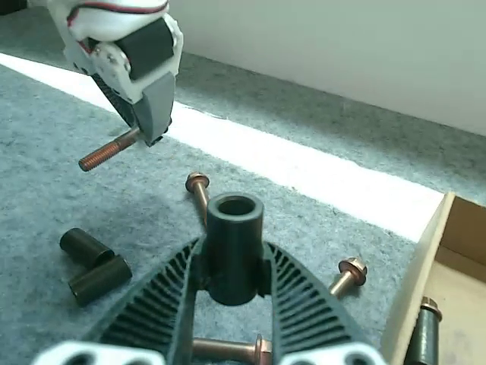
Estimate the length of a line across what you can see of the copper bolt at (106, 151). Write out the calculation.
Real size ≈ 4.4 cm
Edge pixels: (80, 167), (139, 132)
Size in the image = √((139 − 80)² + (167 − 132)²) = 69 px
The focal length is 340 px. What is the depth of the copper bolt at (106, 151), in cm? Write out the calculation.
Distance = focal length × real size / size in the image = 340 × 4.4 / 69 = 21.7 cm
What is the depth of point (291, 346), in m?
0.079
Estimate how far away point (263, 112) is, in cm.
40.7
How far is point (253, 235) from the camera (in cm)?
11.1
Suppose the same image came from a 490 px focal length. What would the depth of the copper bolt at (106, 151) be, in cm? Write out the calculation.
Distance = focal length × real size / size in the image = 490 × 4.4 / 69 = 31.2 cm
